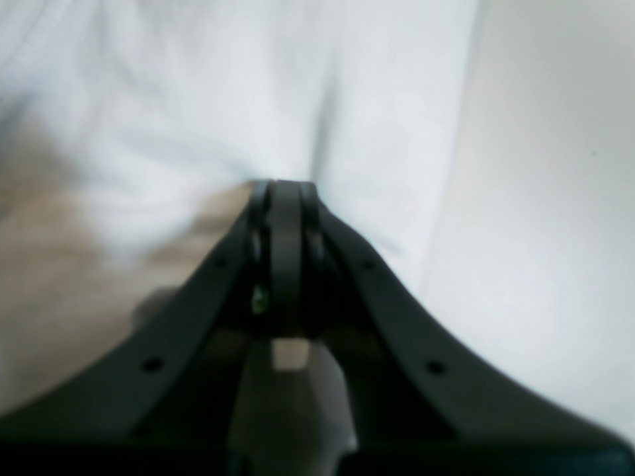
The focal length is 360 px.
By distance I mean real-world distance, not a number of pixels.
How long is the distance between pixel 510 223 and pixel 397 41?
8.2 cm

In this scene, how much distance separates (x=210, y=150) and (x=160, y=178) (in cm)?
2.0

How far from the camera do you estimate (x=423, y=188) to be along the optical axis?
0.139 metres

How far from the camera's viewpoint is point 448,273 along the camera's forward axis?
14.1 cm

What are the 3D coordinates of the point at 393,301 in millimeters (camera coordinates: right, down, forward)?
(15, 13, 73)

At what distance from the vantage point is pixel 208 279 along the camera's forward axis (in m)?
0.078

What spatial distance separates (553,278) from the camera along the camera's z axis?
14.5 cm

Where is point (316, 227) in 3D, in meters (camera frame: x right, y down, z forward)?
(0.000, -0.003, 0.095)

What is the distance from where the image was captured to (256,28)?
0.132 m

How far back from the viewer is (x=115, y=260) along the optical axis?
116 millimetres

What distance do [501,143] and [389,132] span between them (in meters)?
0.044

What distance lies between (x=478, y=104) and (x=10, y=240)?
174mm

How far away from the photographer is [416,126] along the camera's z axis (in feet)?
0.458

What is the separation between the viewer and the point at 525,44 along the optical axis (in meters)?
0.145

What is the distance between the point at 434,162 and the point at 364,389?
0.309ft

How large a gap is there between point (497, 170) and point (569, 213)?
0.033m

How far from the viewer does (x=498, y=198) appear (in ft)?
0.469

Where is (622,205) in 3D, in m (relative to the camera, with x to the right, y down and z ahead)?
(0.119, -0.013, 0.149)
